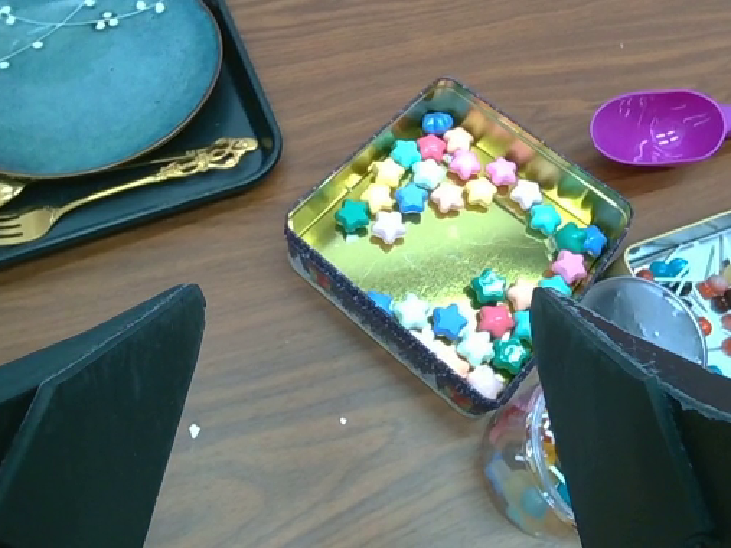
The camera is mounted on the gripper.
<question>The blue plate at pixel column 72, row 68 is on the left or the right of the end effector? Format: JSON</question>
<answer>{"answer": "left"}</answer>
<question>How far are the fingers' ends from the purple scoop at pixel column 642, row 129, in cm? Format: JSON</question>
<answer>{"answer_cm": 37.1}</answer>
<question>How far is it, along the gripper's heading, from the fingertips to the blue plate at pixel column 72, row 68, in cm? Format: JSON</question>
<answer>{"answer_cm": 29.2}</answer>
